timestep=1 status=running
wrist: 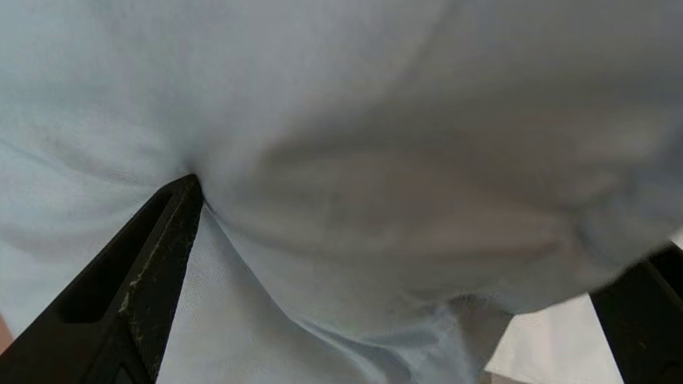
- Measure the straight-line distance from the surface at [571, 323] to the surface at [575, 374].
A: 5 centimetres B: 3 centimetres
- B
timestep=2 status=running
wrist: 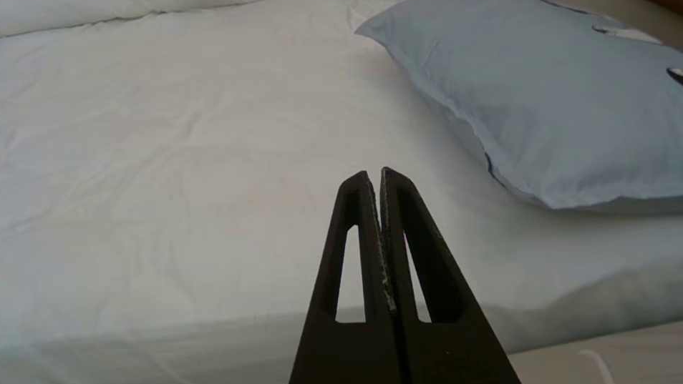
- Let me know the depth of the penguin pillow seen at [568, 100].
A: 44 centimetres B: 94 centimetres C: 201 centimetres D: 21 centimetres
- A
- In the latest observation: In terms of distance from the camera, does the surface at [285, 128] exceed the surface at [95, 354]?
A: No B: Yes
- B
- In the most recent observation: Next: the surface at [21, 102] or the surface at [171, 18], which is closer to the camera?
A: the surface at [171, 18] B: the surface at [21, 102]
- B
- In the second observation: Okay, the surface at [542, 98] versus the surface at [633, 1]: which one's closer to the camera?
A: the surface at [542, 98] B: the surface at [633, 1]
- A
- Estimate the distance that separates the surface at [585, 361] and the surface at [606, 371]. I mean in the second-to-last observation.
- 1 centimetre
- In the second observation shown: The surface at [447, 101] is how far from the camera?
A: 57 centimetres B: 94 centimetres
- A
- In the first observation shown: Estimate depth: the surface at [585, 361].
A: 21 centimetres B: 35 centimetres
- A
